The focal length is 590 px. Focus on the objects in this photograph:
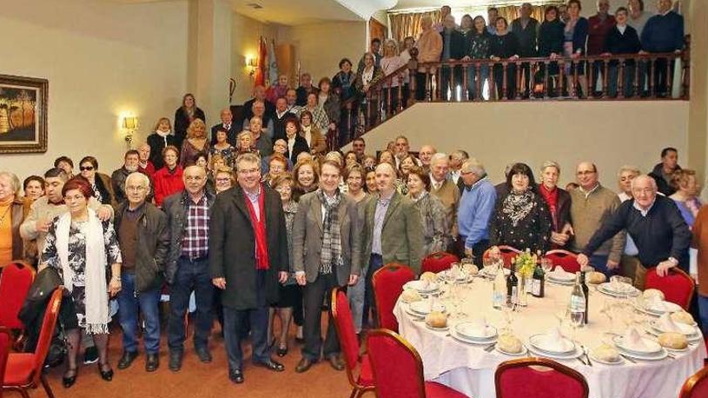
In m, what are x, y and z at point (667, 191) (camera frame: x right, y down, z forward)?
(3.49, -0.08, 6.60)

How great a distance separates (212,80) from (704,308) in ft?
26.9

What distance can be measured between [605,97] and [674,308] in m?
5.47

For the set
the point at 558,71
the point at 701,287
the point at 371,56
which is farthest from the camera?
the point at 371,56

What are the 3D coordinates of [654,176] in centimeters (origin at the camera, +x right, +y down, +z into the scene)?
(354, -26, 697)

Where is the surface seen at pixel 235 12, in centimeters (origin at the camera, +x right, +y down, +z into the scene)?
(-231, -364, 1159)

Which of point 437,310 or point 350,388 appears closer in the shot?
point 437,310

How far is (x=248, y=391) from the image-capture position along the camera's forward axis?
4190mm

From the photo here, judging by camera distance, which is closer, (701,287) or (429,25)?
(701,287)

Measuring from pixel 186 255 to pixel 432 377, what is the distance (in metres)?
2.28

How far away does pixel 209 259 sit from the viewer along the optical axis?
4.31 metres

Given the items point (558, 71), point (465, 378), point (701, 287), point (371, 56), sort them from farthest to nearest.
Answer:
1. point (371, 56)
2. point (558, 71)
3. point (701, 287)
4. point (465, 378)

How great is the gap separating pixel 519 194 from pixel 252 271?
222 cm

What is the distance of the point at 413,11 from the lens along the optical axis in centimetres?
1386

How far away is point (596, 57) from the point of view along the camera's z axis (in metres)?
8.10

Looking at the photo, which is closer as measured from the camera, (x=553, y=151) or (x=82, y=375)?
(x=82, y=375)

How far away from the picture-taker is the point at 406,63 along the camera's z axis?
9581mm

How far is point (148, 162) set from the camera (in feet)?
23.8

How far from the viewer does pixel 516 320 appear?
3237 mm

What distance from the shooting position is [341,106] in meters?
9.75

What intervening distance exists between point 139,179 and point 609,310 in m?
3.26

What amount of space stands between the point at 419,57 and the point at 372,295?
5.34 metres

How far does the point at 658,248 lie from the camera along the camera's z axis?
4.29 metres
